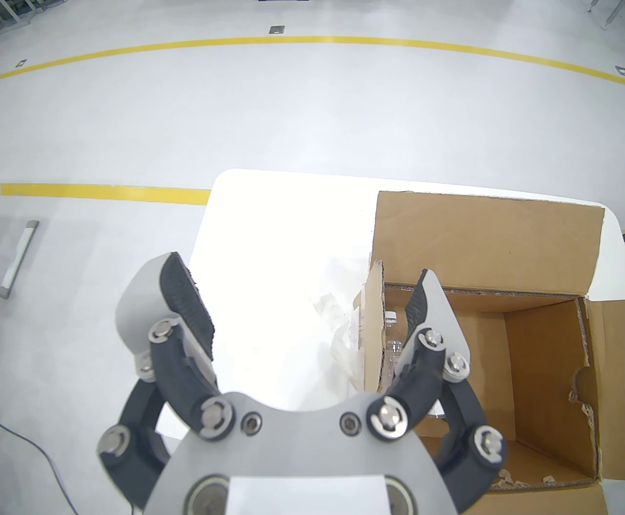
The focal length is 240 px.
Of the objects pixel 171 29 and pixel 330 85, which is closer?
pixel 330 85

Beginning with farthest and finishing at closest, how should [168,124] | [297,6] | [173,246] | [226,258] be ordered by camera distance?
[297,6], [168,124], [173,246], [226,258]

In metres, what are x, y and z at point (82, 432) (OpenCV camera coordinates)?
(-0.991, 0.776, 0.935)

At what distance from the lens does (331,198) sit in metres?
0.54

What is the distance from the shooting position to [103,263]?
3.885 ft

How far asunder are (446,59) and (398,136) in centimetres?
83.9

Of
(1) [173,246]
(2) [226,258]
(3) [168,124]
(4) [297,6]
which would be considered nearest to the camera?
(2) [226,258]

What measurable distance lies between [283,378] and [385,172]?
1186mm

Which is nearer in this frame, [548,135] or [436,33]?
[548,135]

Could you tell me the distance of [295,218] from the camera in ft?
1.74

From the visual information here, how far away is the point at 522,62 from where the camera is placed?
1496 millimetres

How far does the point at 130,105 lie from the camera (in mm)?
1547

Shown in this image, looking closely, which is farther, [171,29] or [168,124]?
[171,29]

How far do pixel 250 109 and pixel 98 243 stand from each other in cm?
119.1

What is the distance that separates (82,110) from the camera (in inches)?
61.95

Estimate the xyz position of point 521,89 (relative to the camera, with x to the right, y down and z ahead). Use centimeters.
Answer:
(145.9, -113.9, 141.0)

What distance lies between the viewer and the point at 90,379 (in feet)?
3.31

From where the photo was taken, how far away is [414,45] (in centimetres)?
157.5

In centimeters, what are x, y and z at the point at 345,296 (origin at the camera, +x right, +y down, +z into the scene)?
(8.5, 7.5, 47.1)

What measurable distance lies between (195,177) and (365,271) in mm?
1228

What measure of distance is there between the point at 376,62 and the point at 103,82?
6.797ft

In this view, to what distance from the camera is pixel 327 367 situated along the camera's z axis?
43.2 centimetres

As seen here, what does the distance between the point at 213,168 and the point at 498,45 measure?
7.473ft
